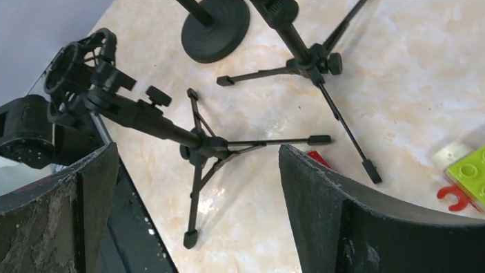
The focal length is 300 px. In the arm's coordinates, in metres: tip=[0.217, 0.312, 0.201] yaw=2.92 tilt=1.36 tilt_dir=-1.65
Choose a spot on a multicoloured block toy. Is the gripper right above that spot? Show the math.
Multicoloured block toy: at (471, 173)
Spot straight below the gripper: (305, 200)
Error right in the picture ~ 0.124 m
Error up in the picture ~ 0.001 m
Picture right, in the arm's axes = (cos(yaw), sin(yaw)) = (cos(2.92), sin(2.92)) = (-0.976, 0.220)
Picture up, in the arm's axes = (-sin(yaw), cos(yaw)) = (-0.220, -0.976)
Move = error right * picture right + error up * picture up = 0.124 * (-0.976, 0.220) + 0.001 * (-0.220, -0.976) = (-0.121, 0.026) m
Target = tip + move = (0.217, 0.312) + (-0.121, 0.026) = (0.096, 0.338) m
Length of the move = sqrt((-0.121)**2 + 0.026**2) = 0.124 m
Lined up (within 0.02 m)? 0.124 >= 0.02, so no
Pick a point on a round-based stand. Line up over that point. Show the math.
Round-based stand: at (209, 41)
Spot straight below the gripper: (305, 200)
Error right in the picture ~ -0.095 m
Error up in the picture ~ 0.217 m
Picture right, in the arm's axes = (cos(yaw), sin(yaw)) = (cos(2.92), sin(2.92)) = (-0.976, 0.220)
Picture up, in the arm's axes = (-sin(yaw), cos(yaw)) = (-0.220, -0.976)
Move = error right * picture right + error up * picture up = -0.095 * (-0.976, 0.220) + 0.217 * (-0.220, -0.976) = (0.045, -0.233) m
Target = tip + move = (0.217, 0.312) + (0.045, -0.233) = (0.262, 0.079) m
Length of the move = sqrt(0.045**2 + (-0.233)**2) = 0.237 m
Lined up already (within 0.02 m)? 0.237 >= 0.02, so no
